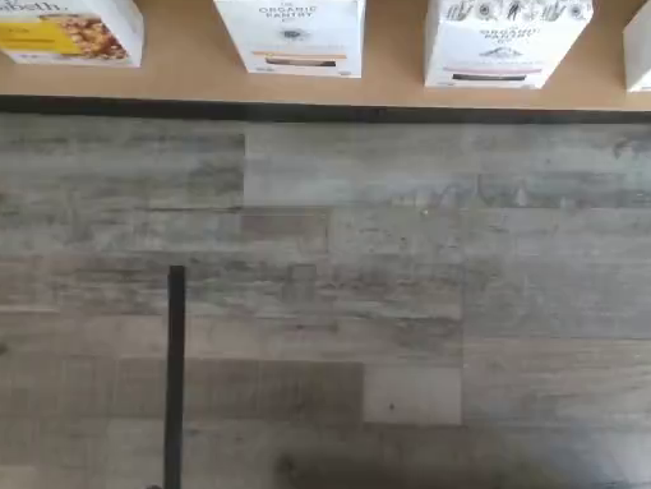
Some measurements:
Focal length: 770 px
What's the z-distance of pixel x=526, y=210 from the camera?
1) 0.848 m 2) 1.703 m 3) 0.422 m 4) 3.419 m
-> 1) 0.848 m
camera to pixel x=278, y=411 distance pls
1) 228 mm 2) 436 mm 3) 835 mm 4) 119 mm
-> 3) 835 mm
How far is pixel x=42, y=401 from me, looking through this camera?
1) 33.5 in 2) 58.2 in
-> 1) 33.5 in
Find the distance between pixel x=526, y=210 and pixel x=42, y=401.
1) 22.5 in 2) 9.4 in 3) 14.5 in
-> 1) 22.5 in
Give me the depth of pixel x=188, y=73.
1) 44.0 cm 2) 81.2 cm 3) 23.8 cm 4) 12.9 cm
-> 2) 81.2 cm
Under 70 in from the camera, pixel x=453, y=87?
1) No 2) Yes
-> 2) Yes
